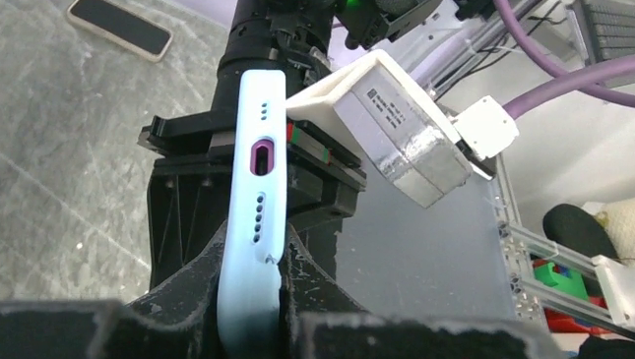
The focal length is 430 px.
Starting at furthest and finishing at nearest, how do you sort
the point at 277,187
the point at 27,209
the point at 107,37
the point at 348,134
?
the point at 107,37 → the point at 27,209 → the point at 348,134 → the point at 277,187

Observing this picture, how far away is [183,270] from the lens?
0.308ft

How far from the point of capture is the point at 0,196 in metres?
0.445

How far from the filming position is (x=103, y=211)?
1.634 ft

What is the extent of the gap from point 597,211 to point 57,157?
5.585 feet

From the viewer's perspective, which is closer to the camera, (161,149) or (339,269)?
(161,149)

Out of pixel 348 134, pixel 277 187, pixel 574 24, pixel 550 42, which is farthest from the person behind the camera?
pixel 550 42

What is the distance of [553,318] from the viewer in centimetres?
94.3

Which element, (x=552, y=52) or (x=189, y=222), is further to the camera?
(x=552, y=52)

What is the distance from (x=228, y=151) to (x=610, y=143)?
4.769 feet

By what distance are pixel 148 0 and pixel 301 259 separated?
76.0cm

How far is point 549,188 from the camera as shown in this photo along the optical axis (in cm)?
148.7

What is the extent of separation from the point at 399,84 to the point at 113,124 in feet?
1.695

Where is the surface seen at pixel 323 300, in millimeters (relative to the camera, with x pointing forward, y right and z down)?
(81, 1, 23)

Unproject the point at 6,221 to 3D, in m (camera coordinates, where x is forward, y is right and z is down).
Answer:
(0.436, -0.342, 0.047)

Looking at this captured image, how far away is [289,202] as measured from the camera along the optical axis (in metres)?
0.188

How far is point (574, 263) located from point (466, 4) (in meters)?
0.722

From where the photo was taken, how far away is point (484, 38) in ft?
2.682

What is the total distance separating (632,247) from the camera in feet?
4.834

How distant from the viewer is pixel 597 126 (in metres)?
1.264

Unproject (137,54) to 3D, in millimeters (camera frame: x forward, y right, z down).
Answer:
(647, -285, -198)

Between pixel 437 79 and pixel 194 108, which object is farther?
pixel 437 79

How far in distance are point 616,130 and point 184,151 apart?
1412 millimetres
